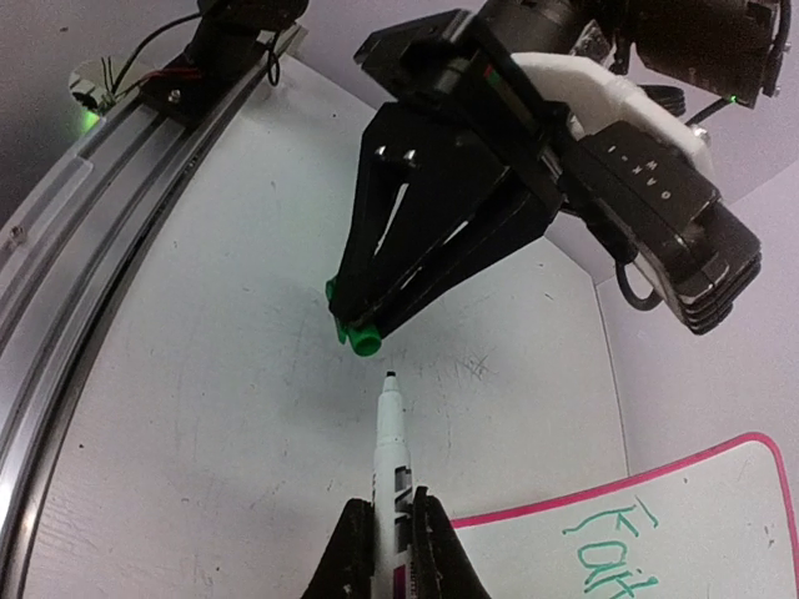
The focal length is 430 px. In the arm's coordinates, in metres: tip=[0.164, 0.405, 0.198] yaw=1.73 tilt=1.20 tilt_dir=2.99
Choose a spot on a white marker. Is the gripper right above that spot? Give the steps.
White marker: at (391, 437)
Going straight down, the gripper lands at: (197, 536)
Offset right in the image ~ -0.002 m
Offset up in the image ~ 0.021 m
Image right, in the arm's axes = (cos(yaw), sin(yaw)) = (cos(1.73), sin(1.73)) = (-0.159, 0.987)
Image up, in the arm's axes = (-sin(yaw), cos(yaw)) = (-0.987, -0.159)
Move = offset right * image right + offset up * image up = -0.002 * (-0.159, 0.987) + 0.021 * (-0.987, -0.159) = (-0.020, -0.005) m
New position = tip + move = (0.164, 0.405) + (-0.020, -0.005) = (0.144, 0.400) m
Length of the move = sqrt((-0.020)**2 + (-0.005)**2) = 0.021 m
Lined up (within 0.02 m)? 0.021 >= 0.02, so no
